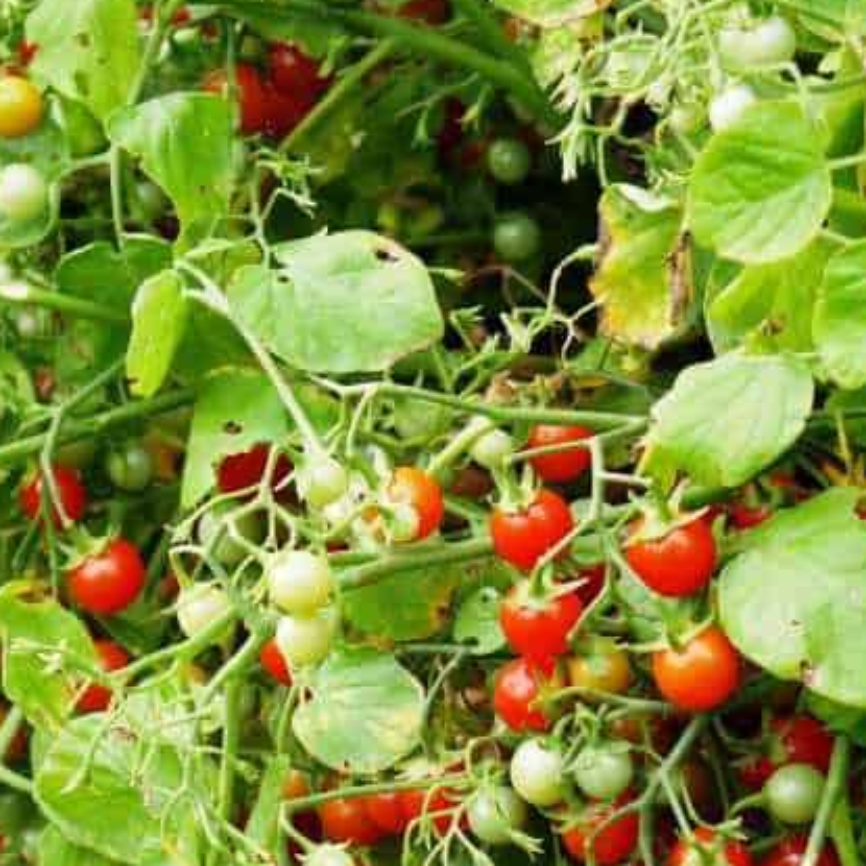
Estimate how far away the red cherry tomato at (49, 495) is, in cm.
114.3
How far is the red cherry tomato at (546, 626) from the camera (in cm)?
94.1
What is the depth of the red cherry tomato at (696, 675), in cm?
93.8
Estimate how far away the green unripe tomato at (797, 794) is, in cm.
97.9
